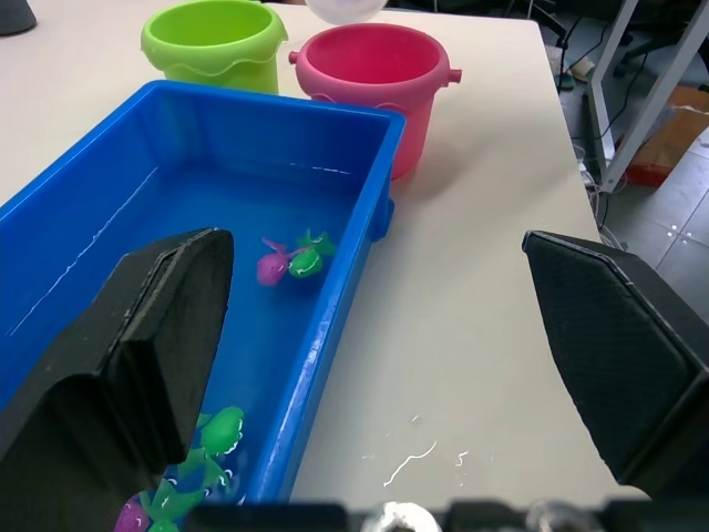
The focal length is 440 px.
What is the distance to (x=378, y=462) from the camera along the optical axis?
22.7 cm

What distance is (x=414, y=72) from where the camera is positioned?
1.215ft

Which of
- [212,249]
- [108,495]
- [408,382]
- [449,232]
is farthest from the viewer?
[449,232]

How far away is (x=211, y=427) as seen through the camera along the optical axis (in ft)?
0.665

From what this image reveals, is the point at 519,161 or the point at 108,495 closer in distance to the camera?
the point at 108,495

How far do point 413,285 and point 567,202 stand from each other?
16.6 centimetres

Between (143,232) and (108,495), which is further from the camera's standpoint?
(143,232)

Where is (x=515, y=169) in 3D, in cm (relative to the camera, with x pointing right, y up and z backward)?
(14.6, 8.7, -39.4)

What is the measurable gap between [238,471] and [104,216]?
0.196m

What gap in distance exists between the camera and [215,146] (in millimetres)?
343

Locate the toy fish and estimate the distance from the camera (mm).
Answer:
(305, 263), 267 mm

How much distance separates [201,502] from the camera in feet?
0.604

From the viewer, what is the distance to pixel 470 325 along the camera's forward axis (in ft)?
0.933

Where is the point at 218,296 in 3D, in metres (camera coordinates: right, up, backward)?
(-0.027, -0.006, -0.086)

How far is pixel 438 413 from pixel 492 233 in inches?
6.24

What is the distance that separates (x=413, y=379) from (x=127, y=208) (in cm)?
23.3

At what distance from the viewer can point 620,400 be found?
0.222 feet

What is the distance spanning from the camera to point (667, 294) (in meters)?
0.065
